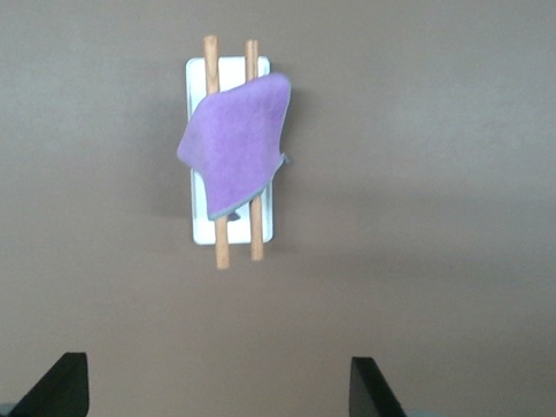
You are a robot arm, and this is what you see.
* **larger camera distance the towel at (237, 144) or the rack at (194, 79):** The rack.
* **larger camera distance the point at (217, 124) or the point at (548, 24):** The point at (548, 24).
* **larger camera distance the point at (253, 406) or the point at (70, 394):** The point at (253, 406).
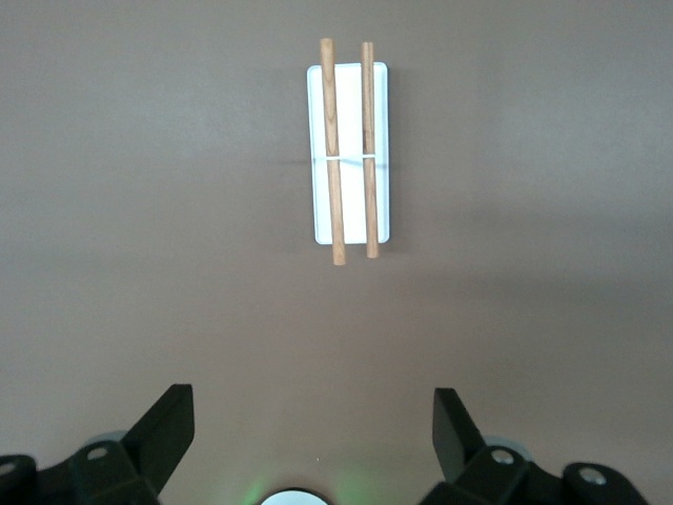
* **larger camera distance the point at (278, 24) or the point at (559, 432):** The point at (559, 432).
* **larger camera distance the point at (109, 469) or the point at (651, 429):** The point at (651, 429).
